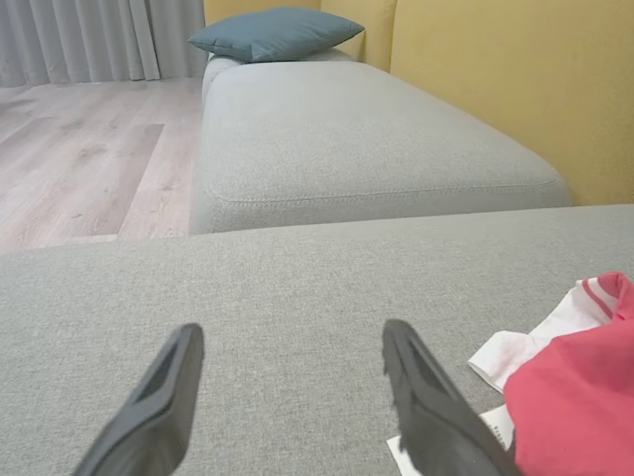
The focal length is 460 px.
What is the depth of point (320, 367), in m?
0.273
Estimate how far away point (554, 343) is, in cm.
23.0
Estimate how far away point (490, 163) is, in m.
0.672
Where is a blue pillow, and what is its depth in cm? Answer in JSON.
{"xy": [280, 35], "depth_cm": 154.9}
